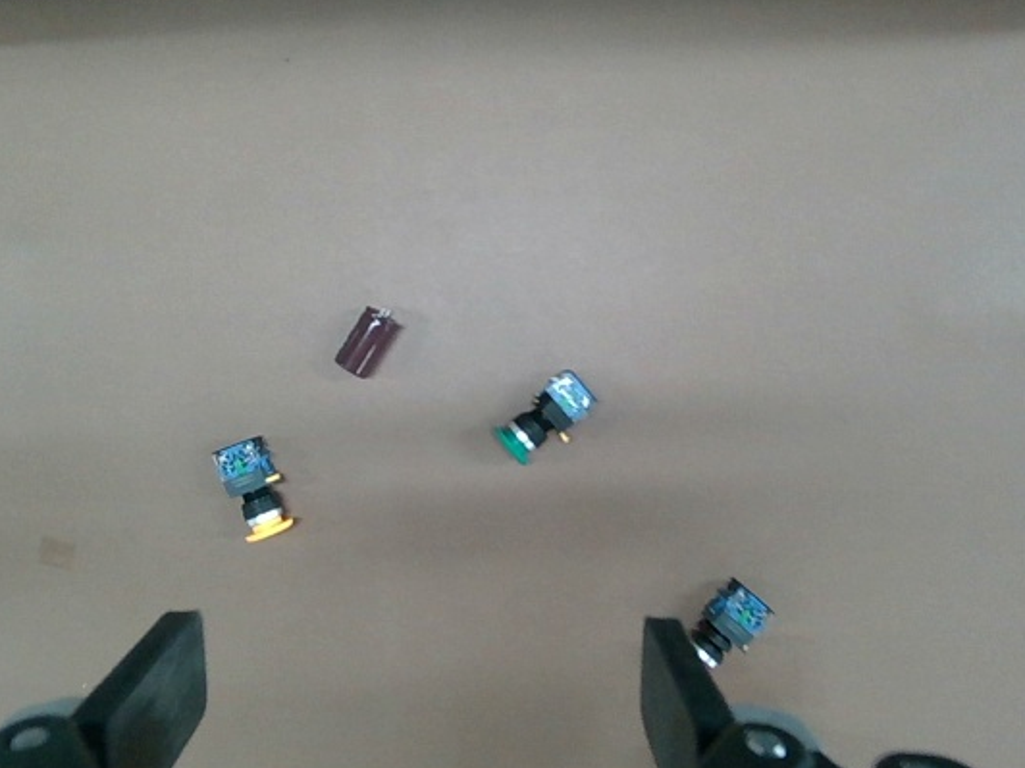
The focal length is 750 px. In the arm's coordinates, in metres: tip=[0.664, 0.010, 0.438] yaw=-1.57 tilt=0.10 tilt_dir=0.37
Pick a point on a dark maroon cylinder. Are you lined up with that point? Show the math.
Dark maroon cylinder: pixel (372, 333)
Where the gripper would land: (481, 423)
Error right in the picture ≈ -0.082 m
Error up in the picture ≈ 0.073 m
Picture right, in the arm's axes = (cos(yaw), sin(yaw)) = (cos(-1.57), sin(-1.57)) = (0.001, -1.000)
Picture up, in the arm's axes = (-sin(yaw), cos(yaw)) = (1.000, 0.001)
Move = error right × picture right + error up × picture up = -0.082 × (0.001, -1.000) + 0.073 × (1.000, 0.001) = (0.073, 0.082) m
Target = tip + move = (0.664, 0.010) + (0.073, 0.082) = (0.737, 0.092) m
Distance to move = √(0.073² + 0.082²) = 0.110 m
Lined up (within 0.02 m)? 0.110 ≥ 0.02, so no
